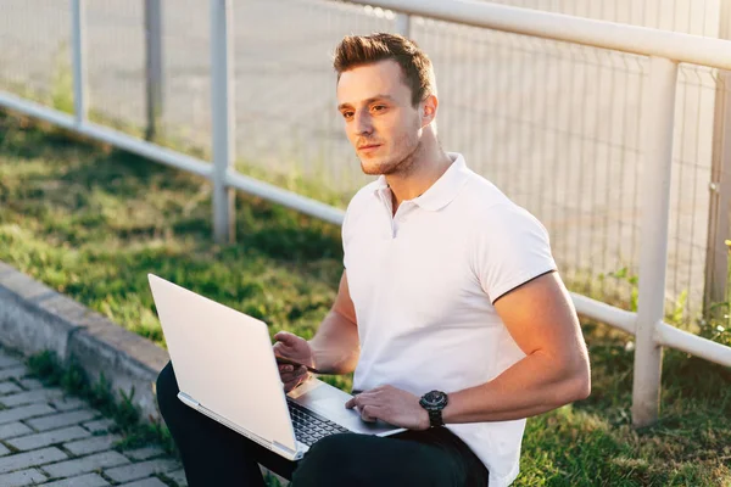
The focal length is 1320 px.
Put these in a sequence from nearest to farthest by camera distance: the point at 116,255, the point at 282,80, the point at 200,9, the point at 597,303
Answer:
the point at 597,303 → the point at 116,255 → the point at 200,9 → the point at 282,80

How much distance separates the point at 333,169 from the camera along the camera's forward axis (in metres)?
7.07

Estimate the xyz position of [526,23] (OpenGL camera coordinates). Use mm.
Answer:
(530, 721, -4332)

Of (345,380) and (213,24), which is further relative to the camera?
(213,24)

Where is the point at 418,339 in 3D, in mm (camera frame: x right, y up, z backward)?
(130, -235, -3238)

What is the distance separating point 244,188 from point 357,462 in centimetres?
360

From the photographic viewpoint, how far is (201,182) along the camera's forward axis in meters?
7.54

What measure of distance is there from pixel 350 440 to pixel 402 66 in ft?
3.04

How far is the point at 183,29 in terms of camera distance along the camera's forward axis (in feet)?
31.2

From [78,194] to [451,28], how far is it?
2.20 meters

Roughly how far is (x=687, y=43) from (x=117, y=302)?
2.66 metres

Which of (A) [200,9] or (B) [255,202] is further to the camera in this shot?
(A) [200,9]

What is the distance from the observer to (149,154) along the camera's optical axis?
7.20 metres

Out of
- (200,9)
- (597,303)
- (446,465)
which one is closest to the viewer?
(446,465)

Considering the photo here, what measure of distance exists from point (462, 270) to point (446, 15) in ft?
6.10

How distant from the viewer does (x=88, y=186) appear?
24.1 feet

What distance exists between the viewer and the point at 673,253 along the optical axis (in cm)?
527

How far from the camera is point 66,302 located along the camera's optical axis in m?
5.31

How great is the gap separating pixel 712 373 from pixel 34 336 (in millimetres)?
2604

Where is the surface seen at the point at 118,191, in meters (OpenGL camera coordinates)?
(-1.36, 0.29, -7.29)

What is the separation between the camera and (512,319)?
3.00m

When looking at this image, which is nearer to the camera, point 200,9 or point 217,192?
point 217,192

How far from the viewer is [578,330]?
3.00 meters
